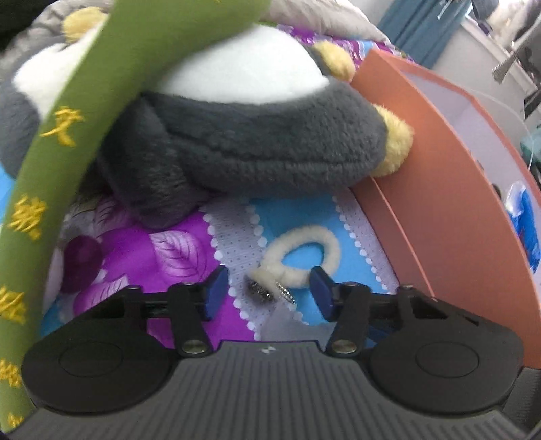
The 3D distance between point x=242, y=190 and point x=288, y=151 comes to 3.8cm.
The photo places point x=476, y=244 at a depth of 13.5cm.
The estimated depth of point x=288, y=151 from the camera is 12.6cm.
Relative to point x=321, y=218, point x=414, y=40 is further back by 125.6cm.
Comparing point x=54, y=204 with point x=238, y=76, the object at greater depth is point x=238, y=76.
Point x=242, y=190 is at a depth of 14.6cm.
